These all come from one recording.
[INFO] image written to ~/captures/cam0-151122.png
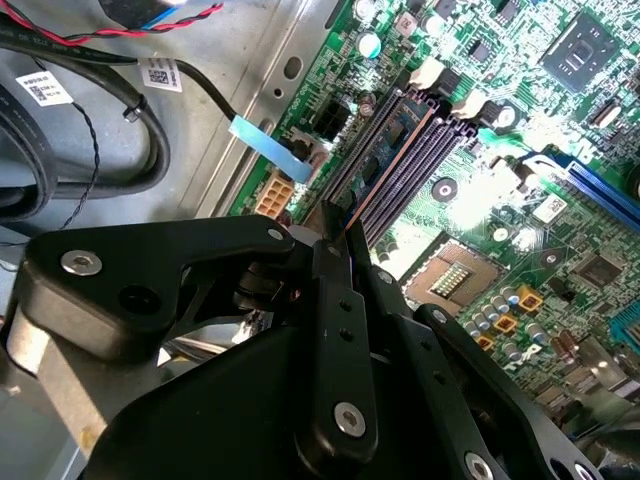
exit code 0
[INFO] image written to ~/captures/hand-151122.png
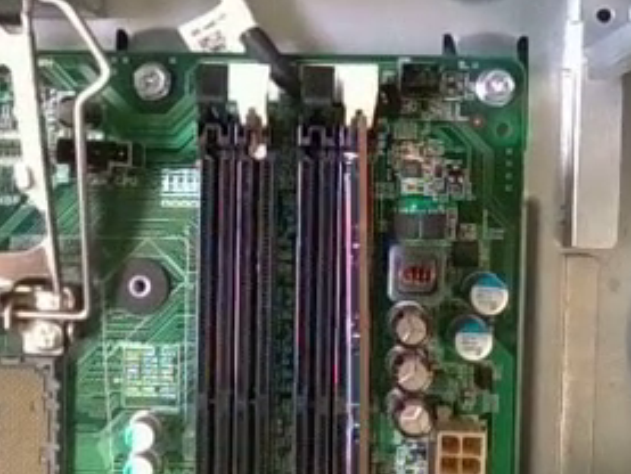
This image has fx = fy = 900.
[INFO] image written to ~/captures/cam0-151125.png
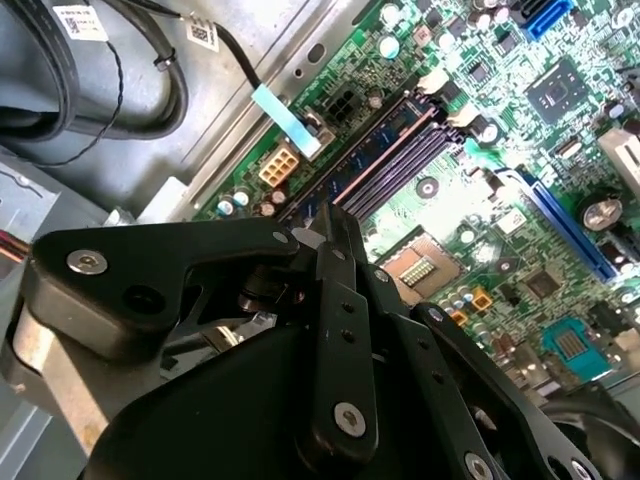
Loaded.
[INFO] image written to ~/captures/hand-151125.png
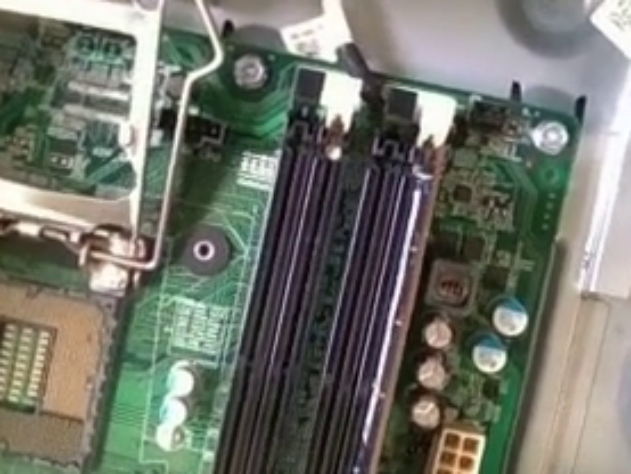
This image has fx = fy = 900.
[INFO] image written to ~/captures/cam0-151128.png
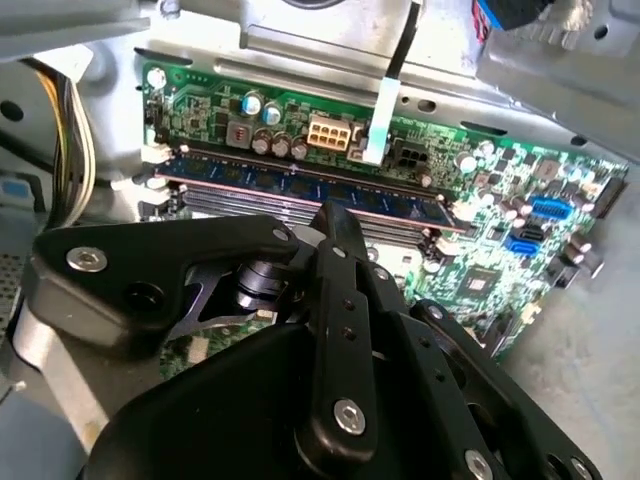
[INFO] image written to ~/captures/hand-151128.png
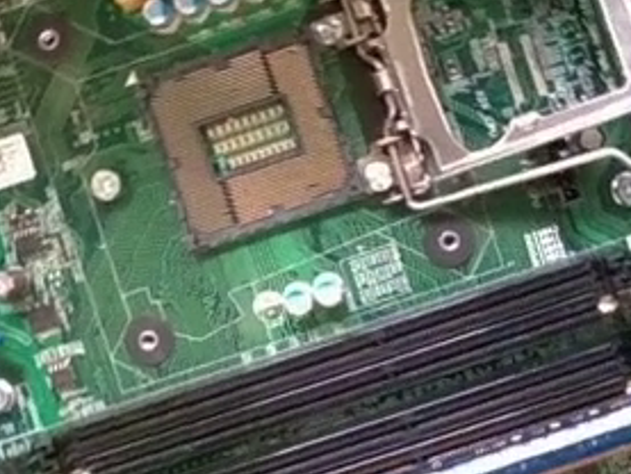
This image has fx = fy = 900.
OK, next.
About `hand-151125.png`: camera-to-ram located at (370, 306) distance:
20.8 cm
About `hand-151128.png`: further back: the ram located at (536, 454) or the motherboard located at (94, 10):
the motherboard
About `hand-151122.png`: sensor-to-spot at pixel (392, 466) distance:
18.6 cm
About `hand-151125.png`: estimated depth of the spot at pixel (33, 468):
21.6 cm
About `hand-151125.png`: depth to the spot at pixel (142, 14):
18.8 cm
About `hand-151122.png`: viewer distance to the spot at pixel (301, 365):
18.6 cm
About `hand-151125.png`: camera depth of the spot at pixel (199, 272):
21.4 cm
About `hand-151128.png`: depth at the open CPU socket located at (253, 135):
21.3 cm
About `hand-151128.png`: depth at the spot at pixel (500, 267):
21.3 cm
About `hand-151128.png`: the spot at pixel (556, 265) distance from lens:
20.9 cm
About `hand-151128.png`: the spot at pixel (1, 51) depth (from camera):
21.4 cm
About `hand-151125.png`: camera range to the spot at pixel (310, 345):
21.1 cm
